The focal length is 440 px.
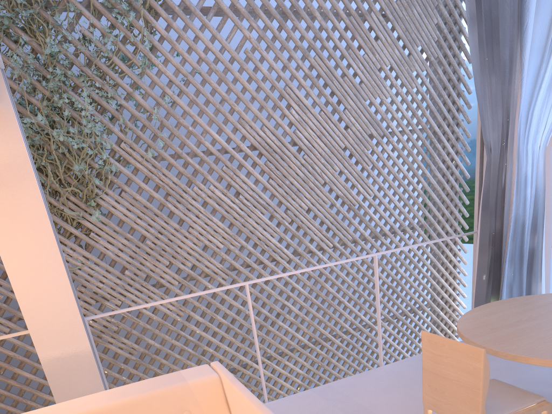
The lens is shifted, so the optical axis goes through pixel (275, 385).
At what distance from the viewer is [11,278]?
1241 millimetres

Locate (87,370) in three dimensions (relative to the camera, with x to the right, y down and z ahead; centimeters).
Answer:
(-60, -5, 140)

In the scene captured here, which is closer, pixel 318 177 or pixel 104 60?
pixel 318 177

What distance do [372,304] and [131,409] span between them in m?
3.20

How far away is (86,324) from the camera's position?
145cm

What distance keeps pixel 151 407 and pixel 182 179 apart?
358cm

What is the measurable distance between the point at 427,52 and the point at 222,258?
2.36 metres

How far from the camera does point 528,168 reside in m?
1.74

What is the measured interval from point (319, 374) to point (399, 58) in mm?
2527

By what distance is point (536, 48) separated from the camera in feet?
5.11

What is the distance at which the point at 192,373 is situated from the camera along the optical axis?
1212 millimetres

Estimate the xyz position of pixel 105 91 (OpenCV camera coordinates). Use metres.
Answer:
(-0.98, -1.69, 2.55)

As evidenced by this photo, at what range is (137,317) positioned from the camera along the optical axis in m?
3.04

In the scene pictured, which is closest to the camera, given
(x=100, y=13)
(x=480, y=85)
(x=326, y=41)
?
(x=480, y=85)

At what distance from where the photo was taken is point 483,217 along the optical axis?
71.7 inches

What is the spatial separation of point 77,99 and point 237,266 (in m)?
1.34

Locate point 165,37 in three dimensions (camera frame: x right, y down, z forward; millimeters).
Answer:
(-652, -2047, 2610)

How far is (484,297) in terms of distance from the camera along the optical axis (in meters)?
1.94

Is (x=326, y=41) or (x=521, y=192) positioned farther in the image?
(x=326, y=41)

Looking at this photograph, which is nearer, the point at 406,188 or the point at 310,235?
the point at 310,235

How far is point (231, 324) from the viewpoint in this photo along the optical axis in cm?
340

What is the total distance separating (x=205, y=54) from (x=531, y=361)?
2.88 meters

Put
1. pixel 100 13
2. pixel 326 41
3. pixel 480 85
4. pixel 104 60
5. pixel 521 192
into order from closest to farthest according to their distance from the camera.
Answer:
pixel 480 85
pixel 521 192
pixel 100 13
pixel 326 41
pixel 104 60
